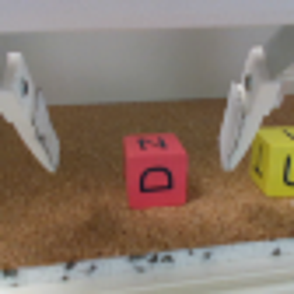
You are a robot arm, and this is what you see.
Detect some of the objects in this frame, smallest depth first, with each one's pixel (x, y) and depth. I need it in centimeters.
red cube: [155, 166]; 20.9 cm
yellow cube: [271, 162]; 21.9 cm

